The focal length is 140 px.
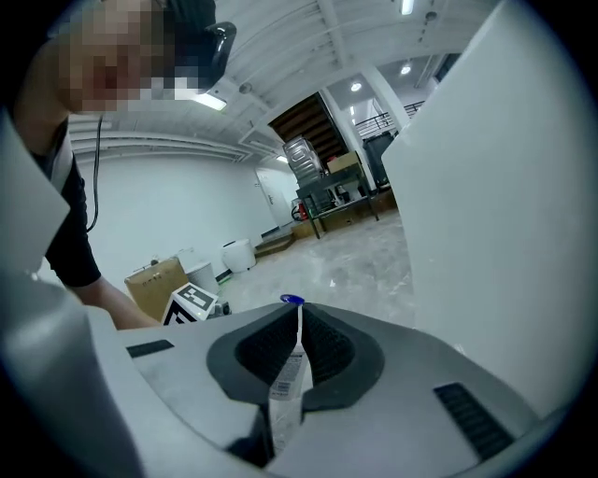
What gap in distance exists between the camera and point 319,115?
285.1cm

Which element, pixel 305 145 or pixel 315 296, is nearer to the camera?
pixel 315 296

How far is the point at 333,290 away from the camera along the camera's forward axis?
2.751 feet

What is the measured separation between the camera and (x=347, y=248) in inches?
55.40

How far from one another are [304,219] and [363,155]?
1891 millimetres

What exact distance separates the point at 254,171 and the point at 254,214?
5.175ft

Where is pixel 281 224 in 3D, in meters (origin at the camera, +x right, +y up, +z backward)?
(-0.616, 0.287, -4.684)

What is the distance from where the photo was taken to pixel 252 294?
1.257m

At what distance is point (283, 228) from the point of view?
14.840 feet

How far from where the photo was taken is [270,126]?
2848mm

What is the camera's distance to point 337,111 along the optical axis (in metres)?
2.180

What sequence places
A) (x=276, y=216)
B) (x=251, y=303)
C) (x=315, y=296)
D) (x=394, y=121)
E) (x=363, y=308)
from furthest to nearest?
(x=276, y=216) → (x=394, y=121) → (x=251, y=303) → (x=315, y=296) → (x=363, y=308)

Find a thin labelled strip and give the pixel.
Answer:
(285, 378)

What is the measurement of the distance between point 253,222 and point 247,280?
2.100 meters

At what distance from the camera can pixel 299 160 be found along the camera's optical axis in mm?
2779

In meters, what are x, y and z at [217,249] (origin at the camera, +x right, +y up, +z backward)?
(-1.583, -0.319, -2.469)

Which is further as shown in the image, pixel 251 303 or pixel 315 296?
pixel 251 303

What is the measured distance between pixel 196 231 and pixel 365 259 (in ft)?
8.643
